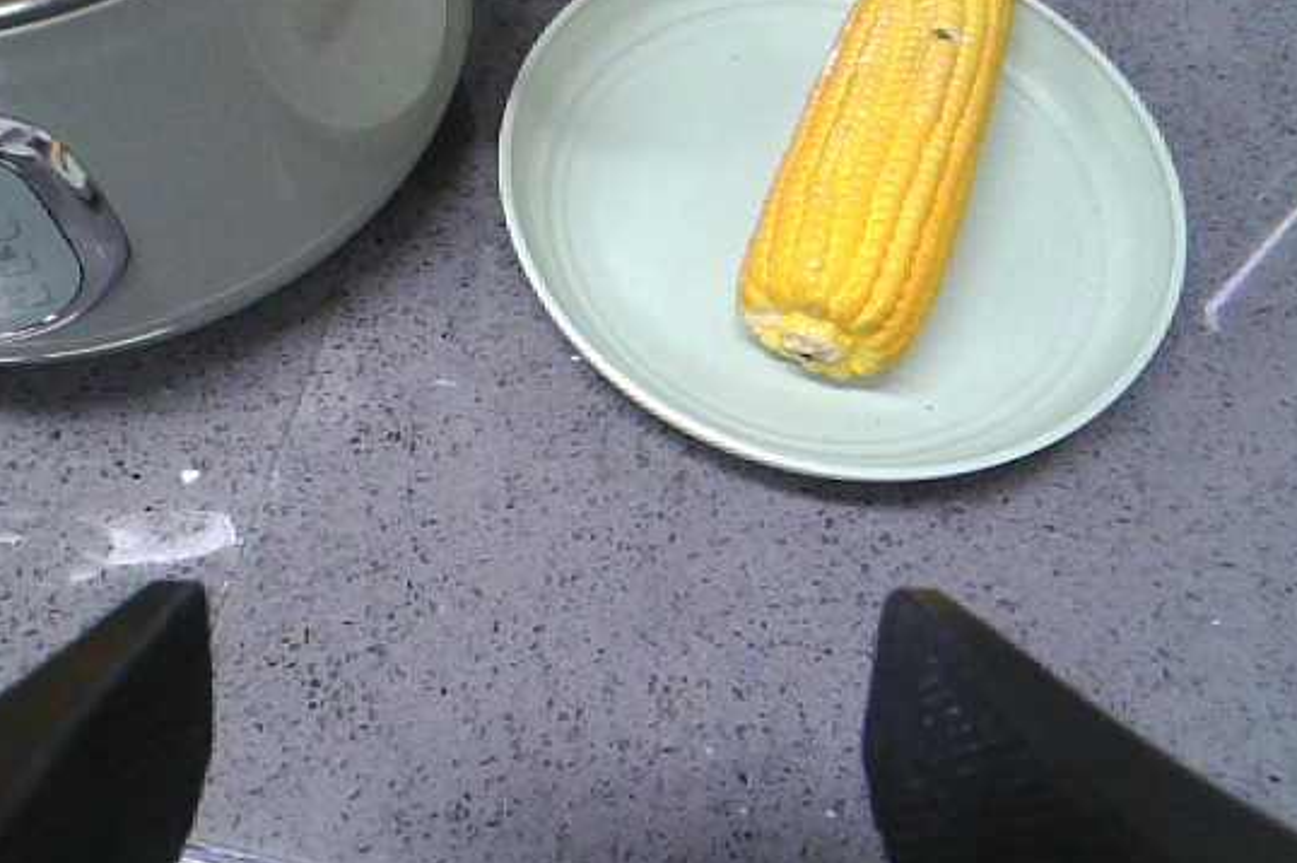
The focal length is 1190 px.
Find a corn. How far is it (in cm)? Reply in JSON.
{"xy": [844, 266], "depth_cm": 30.5}
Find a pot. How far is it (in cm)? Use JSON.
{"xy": [83, 165], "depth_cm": 25.0}
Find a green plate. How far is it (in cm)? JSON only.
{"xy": [656, 100], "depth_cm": 37.8}
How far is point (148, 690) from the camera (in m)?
0.100
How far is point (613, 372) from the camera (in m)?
0.310
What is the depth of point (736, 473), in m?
0.328
